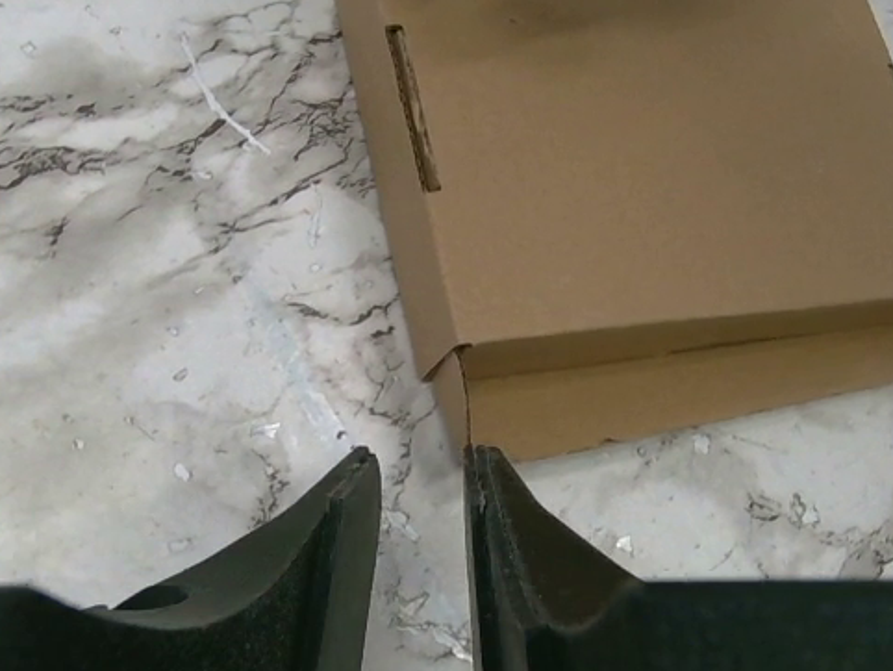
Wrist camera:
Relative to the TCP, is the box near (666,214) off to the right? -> Yes
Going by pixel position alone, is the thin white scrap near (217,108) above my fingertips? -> Yes.
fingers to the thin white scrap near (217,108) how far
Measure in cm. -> Around 12.2 centimetres to the thin white scrap near (217,108).
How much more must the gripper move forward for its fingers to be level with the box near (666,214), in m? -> 0.083 metres along the approach axis.
